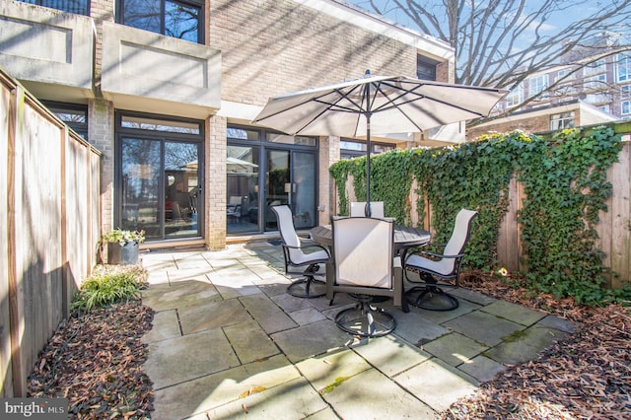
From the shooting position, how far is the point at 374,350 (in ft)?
7.90

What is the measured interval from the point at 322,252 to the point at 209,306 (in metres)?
1.65

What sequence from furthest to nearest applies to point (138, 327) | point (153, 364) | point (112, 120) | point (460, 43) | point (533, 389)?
point (460, 43) > point (112, 120) > point (138, 327) > point (153, 364) > point (533, 389)

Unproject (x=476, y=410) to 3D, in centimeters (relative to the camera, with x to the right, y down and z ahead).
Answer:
(95, 118, 171)

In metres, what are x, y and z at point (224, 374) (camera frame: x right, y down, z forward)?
(-0.66, 1.19, 2.11)

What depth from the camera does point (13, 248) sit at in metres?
1.74

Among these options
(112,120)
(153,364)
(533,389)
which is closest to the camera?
(533,389)

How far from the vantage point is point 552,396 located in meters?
1.80

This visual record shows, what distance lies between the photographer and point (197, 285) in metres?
4.14

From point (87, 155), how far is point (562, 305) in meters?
6.27

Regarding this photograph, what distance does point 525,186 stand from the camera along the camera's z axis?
3.71 meters

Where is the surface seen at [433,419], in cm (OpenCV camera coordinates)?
(67, 120, 166)

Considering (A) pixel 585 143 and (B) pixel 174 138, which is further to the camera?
(B) pixel 174 138

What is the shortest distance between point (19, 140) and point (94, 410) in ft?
5.64

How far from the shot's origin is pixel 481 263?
4.17m

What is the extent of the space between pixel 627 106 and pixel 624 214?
33813mm

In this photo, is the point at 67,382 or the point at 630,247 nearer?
the point at 67,382

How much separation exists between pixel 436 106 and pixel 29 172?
14.2 ft

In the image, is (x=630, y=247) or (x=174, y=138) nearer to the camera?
(x=630, y=247)

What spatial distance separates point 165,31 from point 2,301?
6.61m

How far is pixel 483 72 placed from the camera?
43.2 ft

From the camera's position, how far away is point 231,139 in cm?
698

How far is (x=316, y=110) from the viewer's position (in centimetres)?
428
